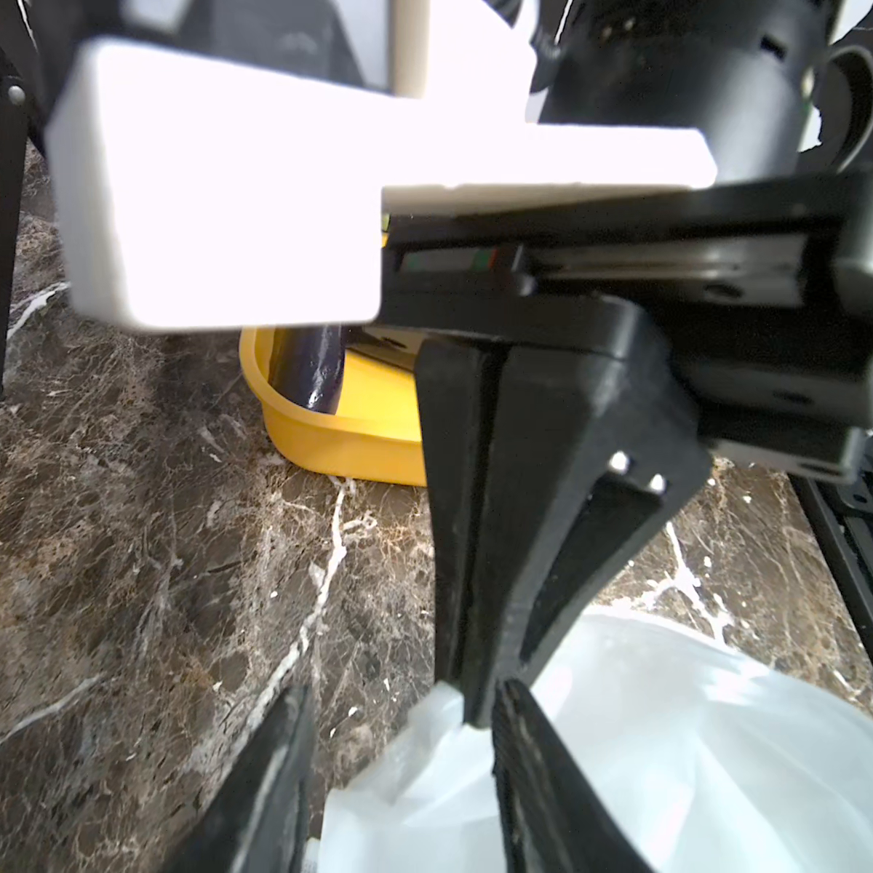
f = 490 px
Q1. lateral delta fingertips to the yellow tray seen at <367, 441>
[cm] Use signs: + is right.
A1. -1.5

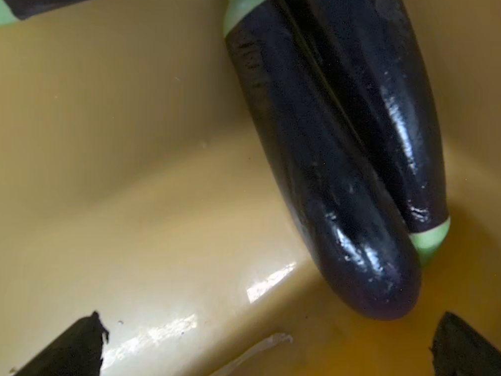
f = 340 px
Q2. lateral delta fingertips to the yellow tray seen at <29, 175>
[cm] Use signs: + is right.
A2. -10.1

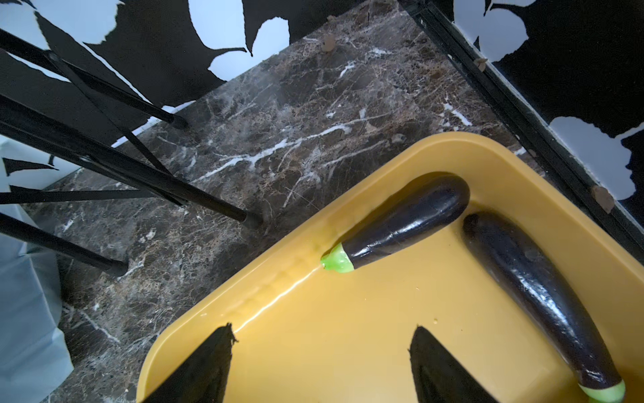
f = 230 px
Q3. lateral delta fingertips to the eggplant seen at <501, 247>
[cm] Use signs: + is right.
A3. 15.4

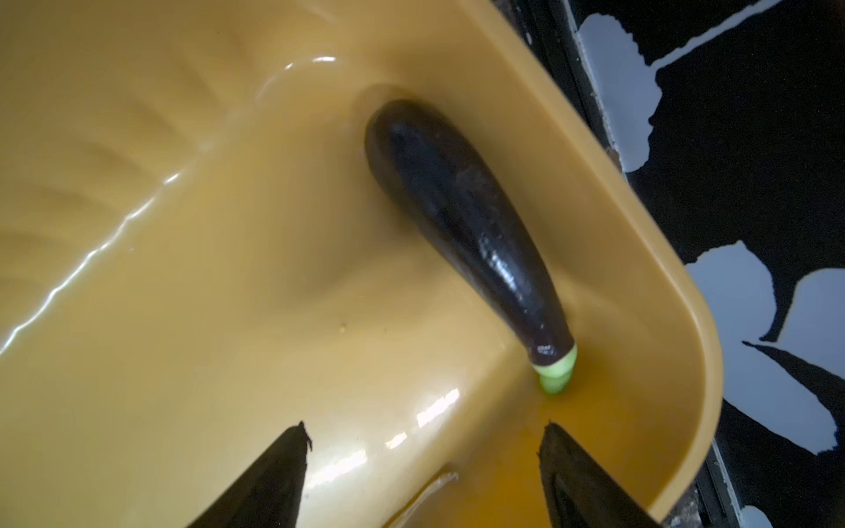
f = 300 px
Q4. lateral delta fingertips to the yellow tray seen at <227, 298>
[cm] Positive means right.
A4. -9.3

